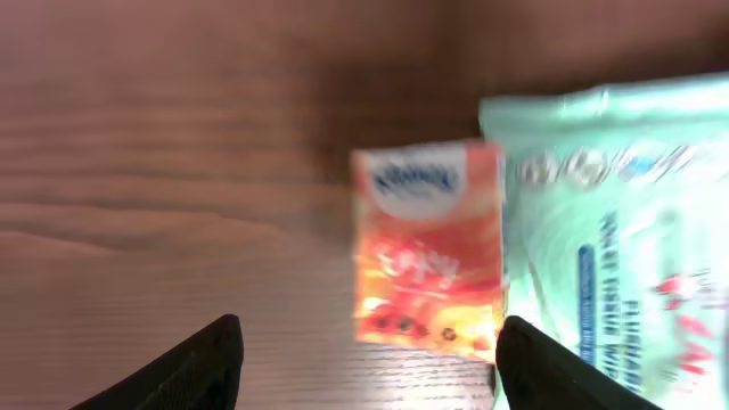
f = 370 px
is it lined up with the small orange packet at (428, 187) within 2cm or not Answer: no
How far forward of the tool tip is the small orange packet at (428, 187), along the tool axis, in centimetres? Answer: 4.5cm ahead.
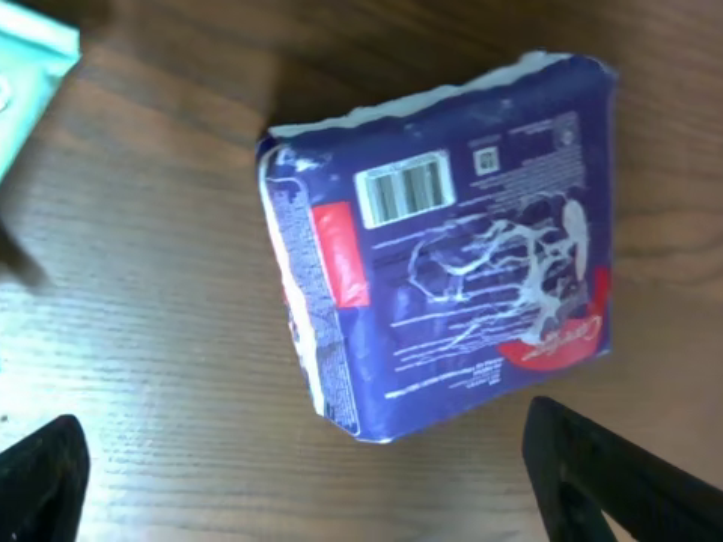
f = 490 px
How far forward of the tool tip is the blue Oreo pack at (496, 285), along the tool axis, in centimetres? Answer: 9.0cm ahead.
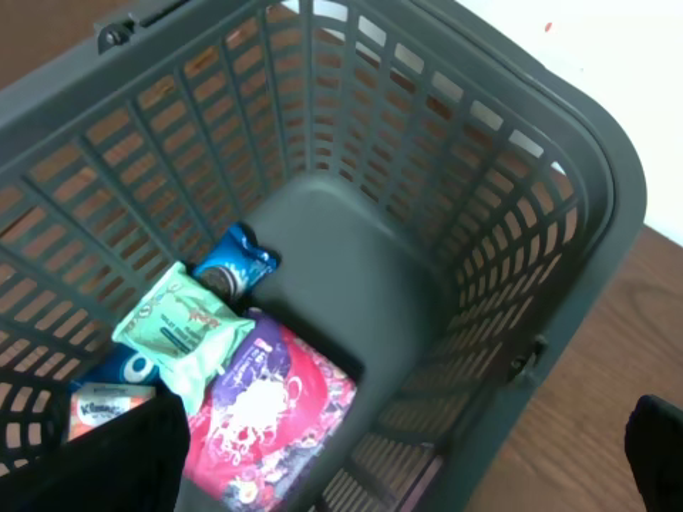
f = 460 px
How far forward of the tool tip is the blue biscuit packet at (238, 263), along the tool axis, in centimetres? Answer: 32.0cm ahead.
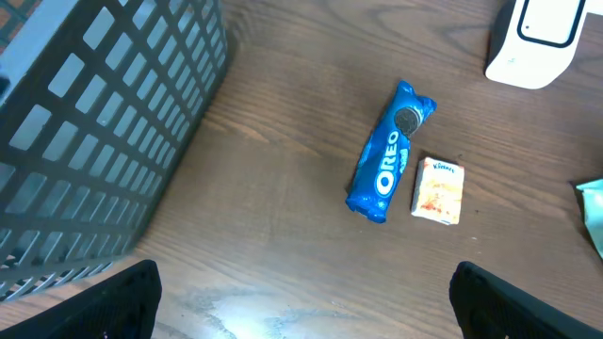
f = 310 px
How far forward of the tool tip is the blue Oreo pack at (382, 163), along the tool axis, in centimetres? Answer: 27.9cm ahead.
